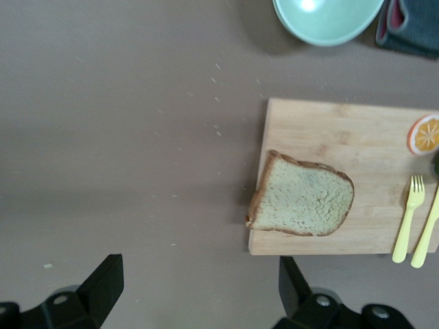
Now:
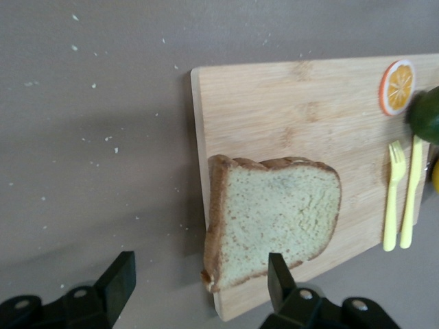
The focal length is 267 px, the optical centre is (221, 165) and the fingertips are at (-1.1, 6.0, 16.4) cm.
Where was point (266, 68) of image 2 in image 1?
[316, 104]
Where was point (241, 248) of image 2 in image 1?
[272, 208]
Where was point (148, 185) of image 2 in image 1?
[229, 157]
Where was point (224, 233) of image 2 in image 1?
[263, 195]
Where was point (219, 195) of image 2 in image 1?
[266, 172]
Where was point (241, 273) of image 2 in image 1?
[268, 224]
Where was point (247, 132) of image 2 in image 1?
[294, 141]
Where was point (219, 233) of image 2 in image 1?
[260, 194]
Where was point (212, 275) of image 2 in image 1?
[250, 217]
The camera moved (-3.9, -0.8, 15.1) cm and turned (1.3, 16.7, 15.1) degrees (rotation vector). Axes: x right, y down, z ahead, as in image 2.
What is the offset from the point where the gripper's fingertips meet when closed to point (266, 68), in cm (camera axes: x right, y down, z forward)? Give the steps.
Match in image 1: (316, 104)
Lens distortion: small
Corrected for the turn = (316, 104) rotated by (-1.3, -16.7, -15.1) degrees = (218, 102)
Shift in x = 218 - 266 = -48 px
Pixels from centre = 218 - 221 = -3 px
Depth = (focal length · move right - pixels from centre · move ahead) / shift = (267 · (-3.9) - (-3) · 15.1) / (-48) = (-1041.3 - (-45.3)) / (-48) = -996 / (-48) = 20.8 cm
Right of the camera = (x - centre x) · depth / focal length = (266 - 221) · 20.8 / 267 = 3.5 cm
Down from the camera = (y - centre y) · depth / focal length = (68 - 165) · 20.8 / 267 = -7.6 cm
Offset = (right, down, depth) - fingertips = (3.5, -7.6, 20.8) - (-1.1, 6.0, 16.4) = (4.6, -13.6, 4.4) cm
If I closed now, would that point be between the fingertips? no
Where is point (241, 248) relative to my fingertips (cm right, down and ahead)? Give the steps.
Match in image 1: (272, 208)
Lens distortion: small
Corrected for the turn = (272, 208) rotated by (-1.3, -16.7, -15.1) degrees = (205, 209)
Shift in y = 209 - 248 = -39 px
Pixels from centre = 209 - 165 = 44 px
Depth = (focal length · move down - pixels from centre · move ahead) / shift = (267 · (-0.8) - 44 · 15.1) / (-39) = (-213.6 - 664.4) / (-39) = -878 / (-39) = 22.5 cm
Right of the camera = (x - centre x) · depth / focal length = (241 - 221) · 22.5 / 267 = 1.7 cm
Down from the camera = (y - centre y) · depth / focal length = (248 - 165) · 22.5 / 267 = 7.0 cm
Offset = (right, down, depth) - fingertips = (1.7, 7.0, 22.5) - (-1.1, 6.0, 16.4) = (2.8, 1.0, 6.1) cm
If I closed now, would that point be between the fingertips? no
